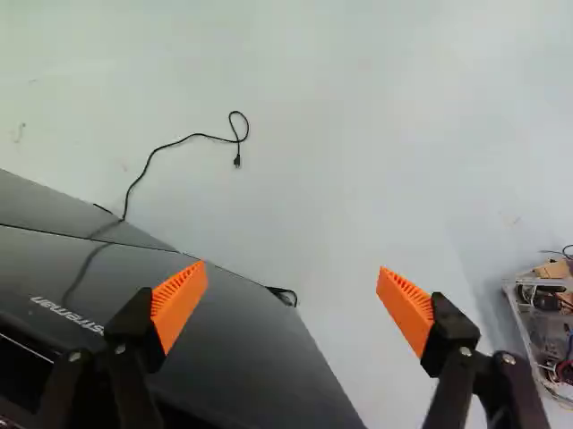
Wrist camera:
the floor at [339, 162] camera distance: 103.9 cm
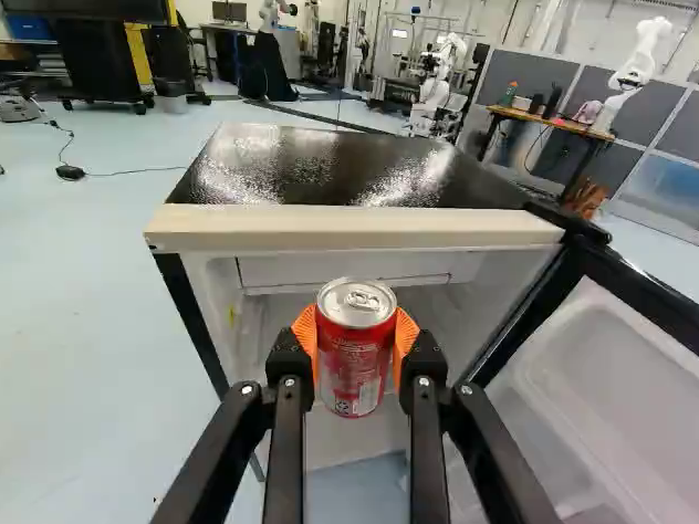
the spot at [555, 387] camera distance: 30.9 cm
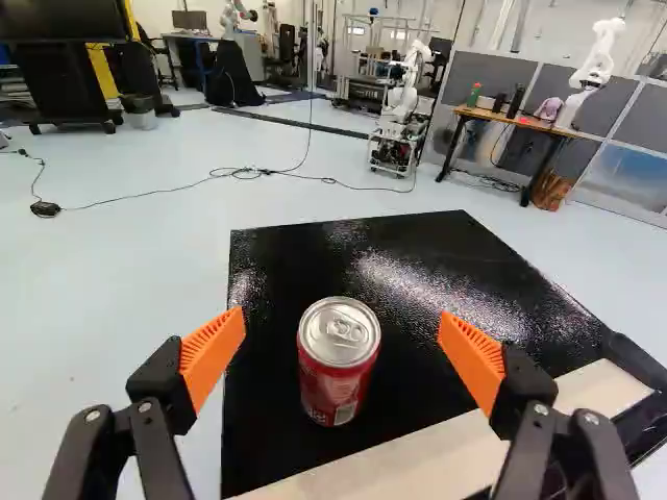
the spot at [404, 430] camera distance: 22.8 cm
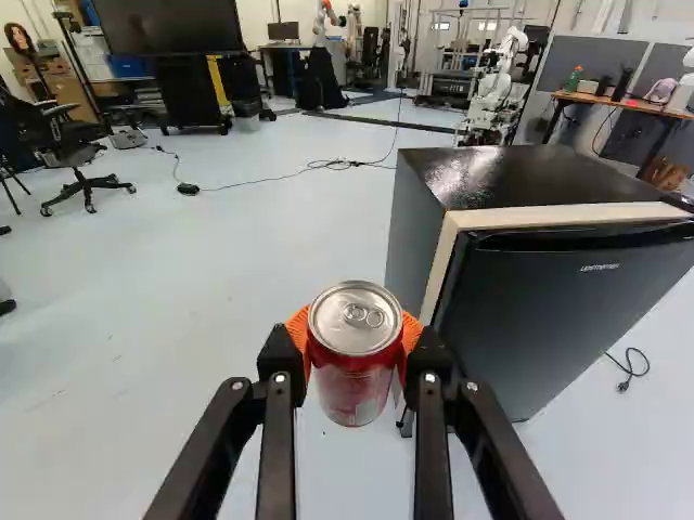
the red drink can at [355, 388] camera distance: 17.2 cm
